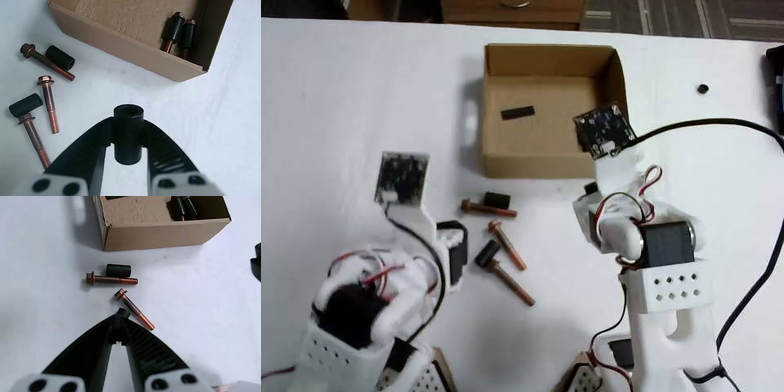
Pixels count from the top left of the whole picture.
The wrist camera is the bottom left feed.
What's the camera depth reading for the bolt located at 134,309 (cm)? No need to be exact. Just the number.
25
What's the camera depth reading for point 110,325 (cm)? No need to be exact. Just the number.
12
What's the camera depth reading for point 236,371 (cm)? No need to be exact. Just the number.
28
What's the camera depth reading for point 136,346 (cm)? No need to be exact. Just the number.
10
What's the camera depth reading for point 69,263 (cm)? No need to be exact. Just the number.
26
